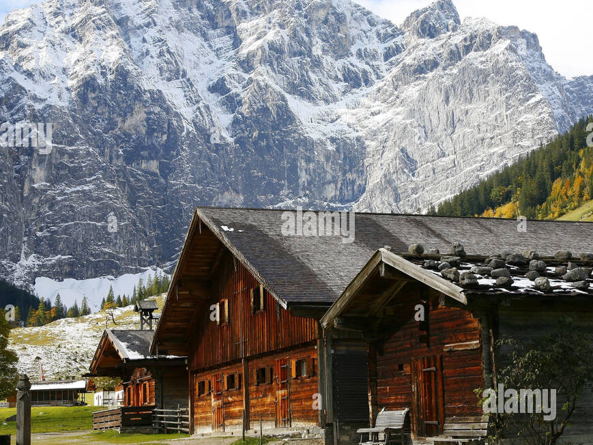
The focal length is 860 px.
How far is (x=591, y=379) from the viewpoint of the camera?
54.4 feet

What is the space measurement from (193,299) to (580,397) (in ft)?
78.0

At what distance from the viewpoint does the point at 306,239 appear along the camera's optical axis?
3108 centimetres

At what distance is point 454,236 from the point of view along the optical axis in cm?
3408

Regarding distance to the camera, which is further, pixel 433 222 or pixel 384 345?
pixel 433 222

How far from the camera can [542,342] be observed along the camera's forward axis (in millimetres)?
17249

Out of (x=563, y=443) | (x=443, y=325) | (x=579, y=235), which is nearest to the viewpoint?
(x=563, y=443)

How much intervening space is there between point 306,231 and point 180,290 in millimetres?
8804

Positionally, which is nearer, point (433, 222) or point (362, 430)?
point (362, 430)

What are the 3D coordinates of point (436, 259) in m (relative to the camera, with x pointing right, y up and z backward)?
(3.15, -0.82, -19.22)

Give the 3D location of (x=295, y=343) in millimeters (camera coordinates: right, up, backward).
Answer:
(-46, -4108, -28932)

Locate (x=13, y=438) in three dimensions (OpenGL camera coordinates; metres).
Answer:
(-12.67, -9.67, -38.32)

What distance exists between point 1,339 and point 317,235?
42.4m

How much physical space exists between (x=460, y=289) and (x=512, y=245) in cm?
1805

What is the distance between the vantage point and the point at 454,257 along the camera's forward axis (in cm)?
1896

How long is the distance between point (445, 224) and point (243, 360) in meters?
10.1

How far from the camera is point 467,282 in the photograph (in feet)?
54.4

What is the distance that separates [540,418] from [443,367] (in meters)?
3.55

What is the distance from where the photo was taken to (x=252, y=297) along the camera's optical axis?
107 ft

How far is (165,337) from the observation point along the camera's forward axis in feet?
137

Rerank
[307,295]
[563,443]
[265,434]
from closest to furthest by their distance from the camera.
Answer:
[563,443], [307,295], [265,434]

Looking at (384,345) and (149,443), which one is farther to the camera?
(149,443)

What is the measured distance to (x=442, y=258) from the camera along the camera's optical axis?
19172 mm
